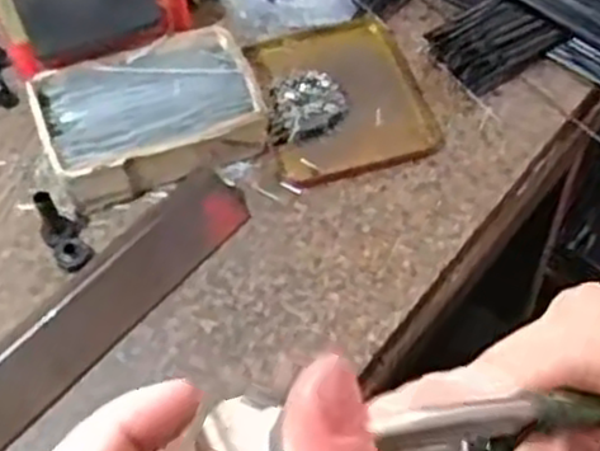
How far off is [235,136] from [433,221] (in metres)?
0.129

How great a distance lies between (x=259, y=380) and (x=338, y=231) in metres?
0.105

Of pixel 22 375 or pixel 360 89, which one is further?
pixel 360 89

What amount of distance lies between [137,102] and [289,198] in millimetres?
110

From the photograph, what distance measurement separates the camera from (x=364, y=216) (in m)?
0.541

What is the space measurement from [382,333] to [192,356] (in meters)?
0.104

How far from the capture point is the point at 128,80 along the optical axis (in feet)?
1.850

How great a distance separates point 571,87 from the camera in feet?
1.957

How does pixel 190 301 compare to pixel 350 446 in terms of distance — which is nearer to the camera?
pixel 350 446

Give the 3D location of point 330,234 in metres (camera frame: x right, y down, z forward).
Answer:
(0.018, 0.005, 0.536)

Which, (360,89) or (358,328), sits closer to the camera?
(358,328)

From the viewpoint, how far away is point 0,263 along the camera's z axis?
528 mm

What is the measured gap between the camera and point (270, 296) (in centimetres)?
51.2

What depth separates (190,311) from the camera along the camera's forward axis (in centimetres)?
50.5

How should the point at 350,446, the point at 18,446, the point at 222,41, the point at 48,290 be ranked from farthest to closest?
the point at 222,41 → the point at 48,290 → the point at 18,446 → the point at 350,446

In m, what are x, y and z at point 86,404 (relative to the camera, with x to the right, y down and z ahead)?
(-0.111, 0.094, 0.479)

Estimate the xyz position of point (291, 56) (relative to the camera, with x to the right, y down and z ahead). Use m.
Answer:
(-0.006, -0.113, 0.612)

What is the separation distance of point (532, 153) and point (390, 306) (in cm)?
14.6

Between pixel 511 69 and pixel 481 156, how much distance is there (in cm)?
7.3

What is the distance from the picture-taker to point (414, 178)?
56.0cm

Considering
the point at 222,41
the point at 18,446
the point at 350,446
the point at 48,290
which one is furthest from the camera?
the point at 222,41

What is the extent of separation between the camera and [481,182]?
1.828 ft

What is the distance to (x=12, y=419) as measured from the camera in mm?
470
